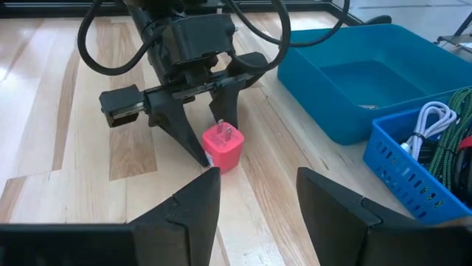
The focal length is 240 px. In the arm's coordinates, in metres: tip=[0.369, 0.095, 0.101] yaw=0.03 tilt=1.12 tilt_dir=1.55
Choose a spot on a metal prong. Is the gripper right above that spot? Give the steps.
Metal prong: pixel (220, 125)
Spot straight below the gripper: (233, 258)
Offset right in the image ~ -0.020 m
Offset up in the image ~ 0.110 m
Image right, in the arm's axes = (cos(yaw), sin(yaw)) = (cos(0.03), sin(0.03)) = (1.000, 0.030)
Image up, in the arm's axes = (-sin(yaw), cos(yaw)) = (-0.030, 1.000)
Move = offset right * image right + offset up * image up = -0.020 * (1.000, 0.030) + 0.110 * (-0.030, 1.000) = (-0.023, 0.109) m
Target = tip + move = (0.369, 0.095) + (-0.023, 0.109) = (0.346, 0.204) m
Length of the move = sqrt((-0.023)**2 + 0.109**2) = 0.111 m
Lined up (within 0.02 m)? 0.111 >= 0.02, so no
